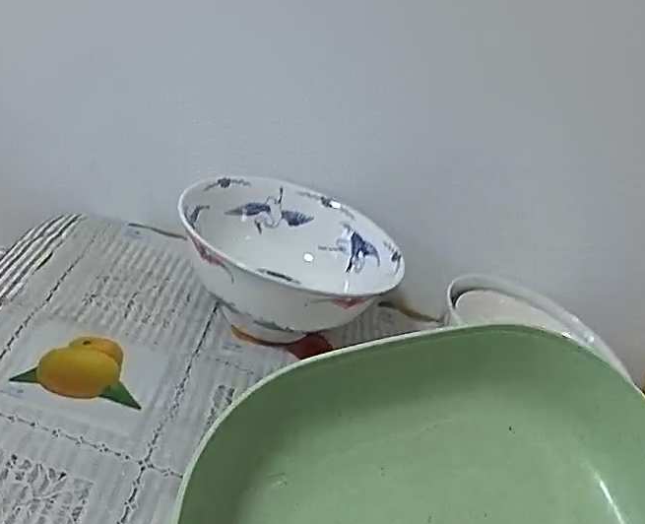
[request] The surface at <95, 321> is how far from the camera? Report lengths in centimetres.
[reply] 42.2 cm
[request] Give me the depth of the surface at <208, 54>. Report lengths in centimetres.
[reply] 51.5 cm
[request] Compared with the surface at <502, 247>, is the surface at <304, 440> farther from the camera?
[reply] no
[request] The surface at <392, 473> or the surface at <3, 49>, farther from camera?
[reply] the surface at <3, 49>
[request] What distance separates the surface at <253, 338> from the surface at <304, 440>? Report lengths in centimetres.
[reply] 32.6 cm
